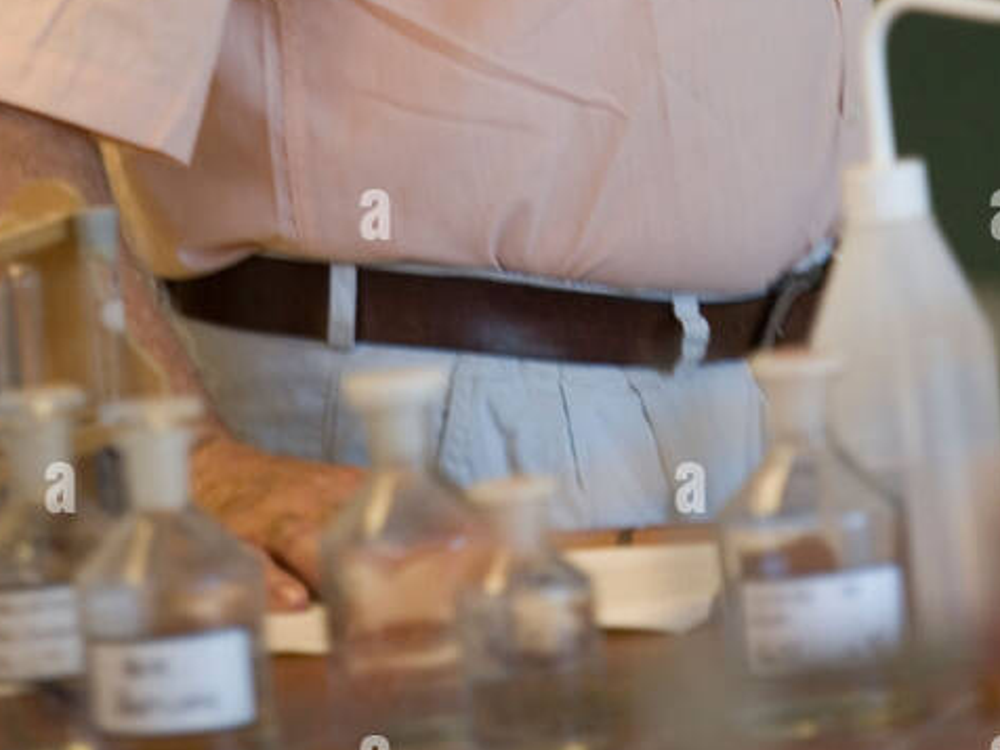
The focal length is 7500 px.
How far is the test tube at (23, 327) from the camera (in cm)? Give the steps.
Endpoints: (27, 263), (19, 392)
Real size: about 4.4 cm
Size in pixels = sqrt((27 - 19)^2 + (392 - 263)^2) = 129 px
Distance from the camera = focal length * real size / size in pixels = 7500 * 4.4 / 129 = 255.8 cm
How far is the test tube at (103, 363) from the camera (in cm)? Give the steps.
Endpoints: (103, 209), (109, 518)
Real size: about 10.6 cm
Size in pixels = sqrt((109 - 103)^2 + (518 - 209)^2) = 309 px
Distance from the camera = focal length * real size / size in pixels = 7500 * 10.6 / 309 = 257.3 cm
